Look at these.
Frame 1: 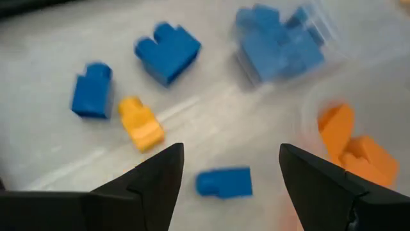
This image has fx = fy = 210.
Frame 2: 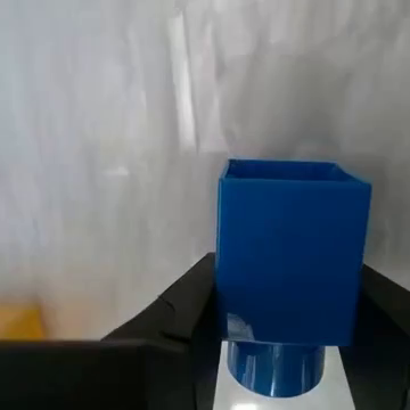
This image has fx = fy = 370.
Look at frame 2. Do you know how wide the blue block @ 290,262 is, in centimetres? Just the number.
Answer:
2.9
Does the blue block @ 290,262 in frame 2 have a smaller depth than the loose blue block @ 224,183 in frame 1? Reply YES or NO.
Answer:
YES
